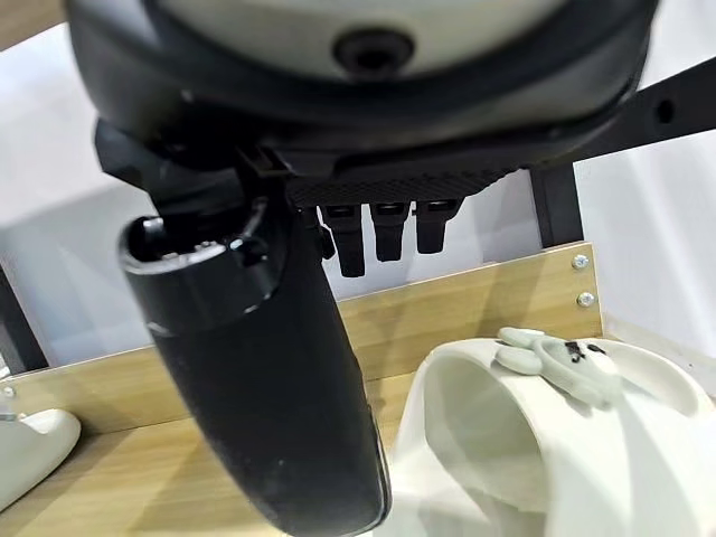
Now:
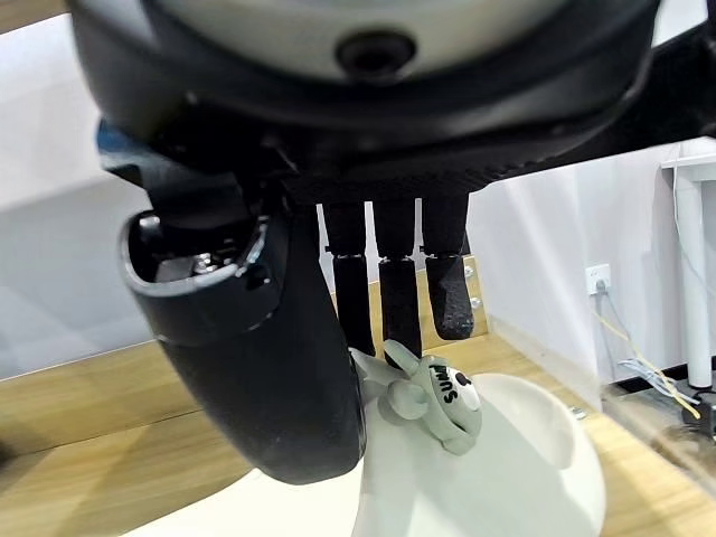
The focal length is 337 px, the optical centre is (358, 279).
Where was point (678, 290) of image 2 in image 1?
out of view
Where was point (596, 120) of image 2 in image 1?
on the gripper
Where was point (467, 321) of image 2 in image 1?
moved
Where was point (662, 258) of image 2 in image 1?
out of view
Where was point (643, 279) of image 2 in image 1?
out of view
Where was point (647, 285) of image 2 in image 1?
out of view
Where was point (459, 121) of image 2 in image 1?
on the gripper
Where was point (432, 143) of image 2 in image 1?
on the gripper
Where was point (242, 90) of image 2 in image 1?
on the gripper
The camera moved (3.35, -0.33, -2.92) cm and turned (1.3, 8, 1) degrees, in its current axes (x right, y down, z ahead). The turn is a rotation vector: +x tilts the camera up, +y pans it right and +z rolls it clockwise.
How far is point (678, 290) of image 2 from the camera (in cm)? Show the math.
In image 1: out of view, so can't triangulate
Estimated depth: about 84.5 cm
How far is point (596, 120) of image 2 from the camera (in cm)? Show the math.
In image 1: it moves with the camera, so can't triangulate
Estimated depth: about 5.2 cm
